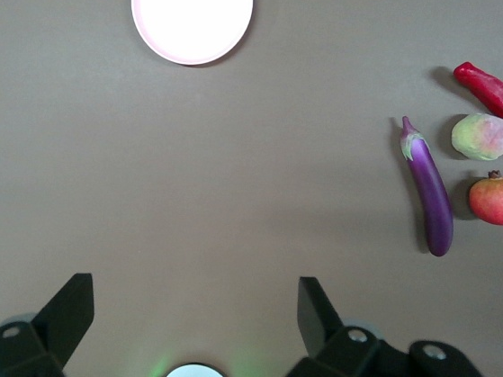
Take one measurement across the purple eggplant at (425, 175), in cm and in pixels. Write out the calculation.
Actual size: about 22.8 cm
Edges: (412, 126), (446, 252)
Apparent size = sqrt((446 - 412)^2 + (252 - 126)^2) = 131 px
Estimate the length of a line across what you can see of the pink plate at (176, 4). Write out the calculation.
Actual size: about 19.7 cm
Edges: (131, 4), (252, 4)
Apparent size = 252 - 131 = 121 px
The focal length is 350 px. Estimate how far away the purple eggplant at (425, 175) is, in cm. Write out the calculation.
Depth = focal length * actual size / apparent size = 350 * 22.8 / 131 = 60.9 cm
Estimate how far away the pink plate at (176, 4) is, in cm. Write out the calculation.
Depth = focal length * actual size / apparent size = 350 * 19.7 / 121 = 57.0 cm
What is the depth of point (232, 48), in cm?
59.2
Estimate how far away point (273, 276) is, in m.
0.651
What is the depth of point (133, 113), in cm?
62.3
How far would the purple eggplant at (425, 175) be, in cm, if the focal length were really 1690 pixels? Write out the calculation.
Depth = focal length * actual size / apparent size = 1690 * 22.8 / 131 = 294.1 cm
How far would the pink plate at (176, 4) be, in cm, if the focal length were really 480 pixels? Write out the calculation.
Depth = focal length * actual size / apparent size = 480 * 19.7 / 121 = 78.1 cm
